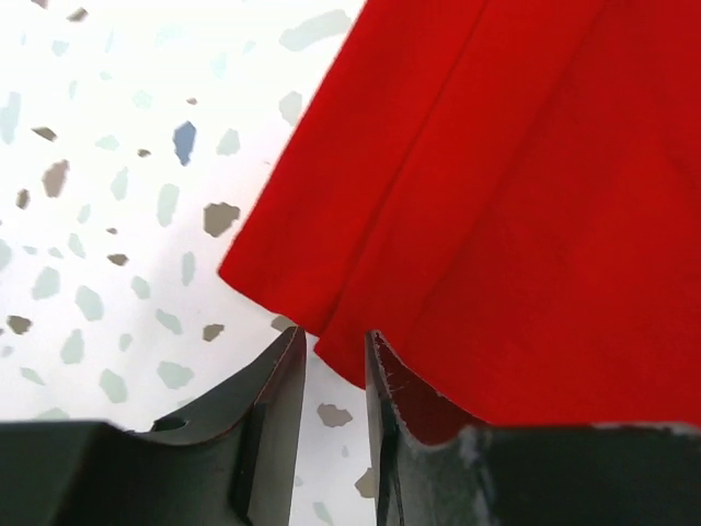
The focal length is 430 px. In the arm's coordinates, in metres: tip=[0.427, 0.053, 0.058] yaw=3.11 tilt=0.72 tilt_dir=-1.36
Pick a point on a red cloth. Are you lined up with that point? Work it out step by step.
Red cloth: at (480, 196)
Where the gripper would land if lowered straight down: (357, 307)
Error right in the picture: about 0.050 m
Error up in the picture: about 0.049 m
Picture right, in the arm's axes = (cos(yaw), sin(yaw)) = (cos(3.11), sin(3.11)) = (-1.000, 0.032)
Picture up, in the arm's axes = (-sin(yaw), cos(yaw)) = (-0.032, -1.000)
Move = error right * picture right + error up * picture up = 0.050 * (-1.000, 0.032) + 0.049 * (-0.032, -1.000) = (-0.052, -0.047) m
Goal = tip + move = (0.427, 0.053) + (-0.052, -0.047) = (0.375, 0.006) m
Distance to move = sqrt((-0.052)^2 + (-0.047)^2) = 0.070 m
Lined up (within 0.02 m)? 0.070 >= 0.02, so no
